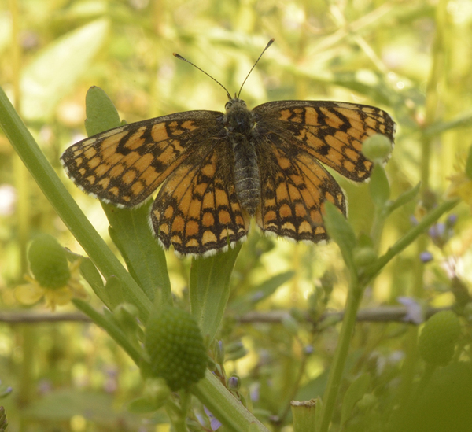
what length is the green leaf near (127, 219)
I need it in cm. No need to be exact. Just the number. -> 3
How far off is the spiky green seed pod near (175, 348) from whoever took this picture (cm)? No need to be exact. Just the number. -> 8
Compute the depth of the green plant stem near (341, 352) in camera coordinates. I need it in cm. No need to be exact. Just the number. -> 9
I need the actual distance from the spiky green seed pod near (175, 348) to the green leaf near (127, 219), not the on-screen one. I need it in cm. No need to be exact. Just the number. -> 3
